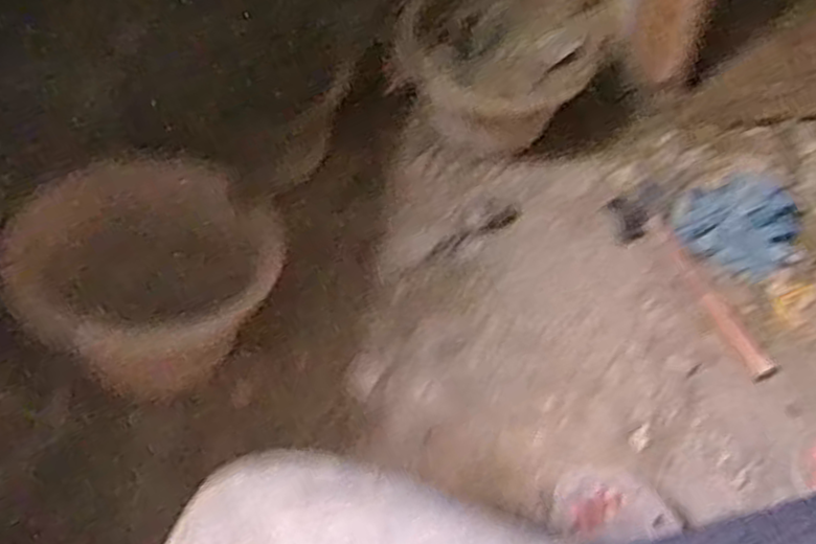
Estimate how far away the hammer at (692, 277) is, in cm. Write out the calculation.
Edge pixels: (611, 198), (777, 372)
Real size parallel to the image plane ≈ 29.5 cm
Size in pixels = sqrt((777 - 611)^2 + (372 - 198)^2) = 240 px
Focal length ≈ 790 px
Depth = focal length * real size / size in pixels = 790 * 29.5 / 240 = 97.1 cm
